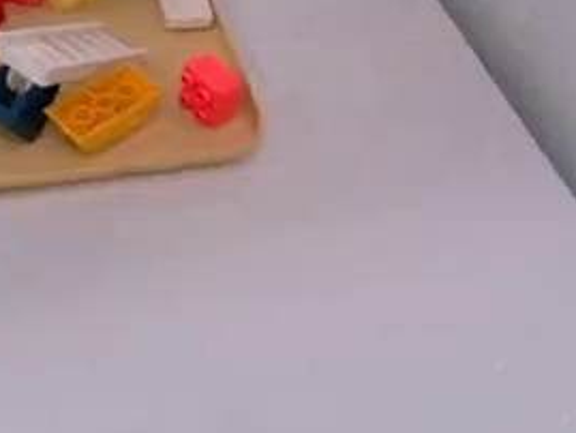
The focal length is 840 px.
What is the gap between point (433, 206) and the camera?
1.671ft

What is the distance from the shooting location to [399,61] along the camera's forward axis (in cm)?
58.8

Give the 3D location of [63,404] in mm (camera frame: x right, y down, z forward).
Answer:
(-105, 86, 393)

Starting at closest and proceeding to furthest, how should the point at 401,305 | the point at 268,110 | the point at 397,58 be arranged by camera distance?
the point at 401,305 → the point at 268,110 → the point at 397,58

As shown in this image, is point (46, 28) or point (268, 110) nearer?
point (46, 28)

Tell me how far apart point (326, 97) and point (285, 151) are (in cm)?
6.0

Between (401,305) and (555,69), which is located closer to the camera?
(401,305)

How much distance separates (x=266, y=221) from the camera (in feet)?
1.575

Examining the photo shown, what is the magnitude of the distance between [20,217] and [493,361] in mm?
261

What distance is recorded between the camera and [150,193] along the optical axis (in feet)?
1.567

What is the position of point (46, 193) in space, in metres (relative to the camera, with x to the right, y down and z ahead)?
(-0.136, -0.013, 0.464)

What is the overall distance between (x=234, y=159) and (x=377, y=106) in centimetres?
11.2

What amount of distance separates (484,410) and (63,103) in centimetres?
27.8

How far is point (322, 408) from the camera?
41.6 cm

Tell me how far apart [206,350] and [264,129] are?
0.159 metres

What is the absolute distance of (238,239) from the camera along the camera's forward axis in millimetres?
469

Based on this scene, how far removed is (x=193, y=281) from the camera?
44.7cm

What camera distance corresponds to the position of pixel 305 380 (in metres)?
0.424

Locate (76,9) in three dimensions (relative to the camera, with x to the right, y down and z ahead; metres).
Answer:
(-0.146, -0.142, 0.560)

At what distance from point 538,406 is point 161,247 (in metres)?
0.207

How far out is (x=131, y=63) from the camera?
0.527m

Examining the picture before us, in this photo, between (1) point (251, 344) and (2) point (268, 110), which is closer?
(1) point (251, 344)

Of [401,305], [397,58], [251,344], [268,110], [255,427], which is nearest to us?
[255,427]
